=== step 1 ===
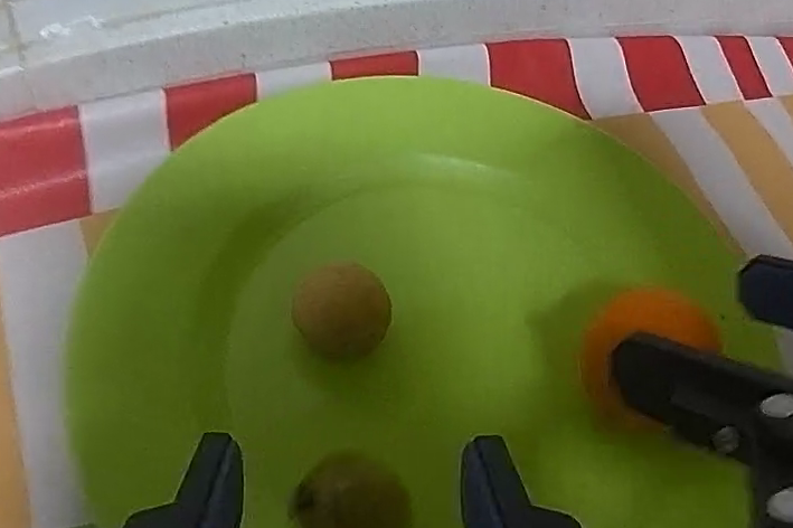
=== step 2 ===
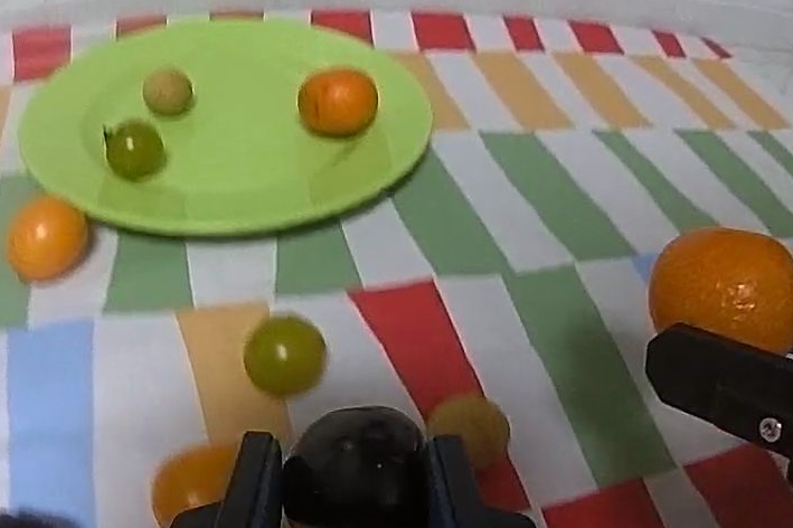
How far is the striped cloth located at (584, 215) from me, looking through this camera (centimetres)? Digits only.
33.2
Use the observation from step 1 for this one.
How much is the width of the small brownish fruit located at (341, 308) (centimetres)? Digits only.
2.8
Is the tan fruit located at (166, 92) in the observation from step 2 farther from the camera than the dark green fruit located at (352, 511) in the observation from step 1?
Yes
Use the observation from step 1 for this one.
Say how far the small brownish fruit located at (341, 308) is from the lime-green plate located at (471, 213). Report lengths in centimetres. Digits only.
7.2
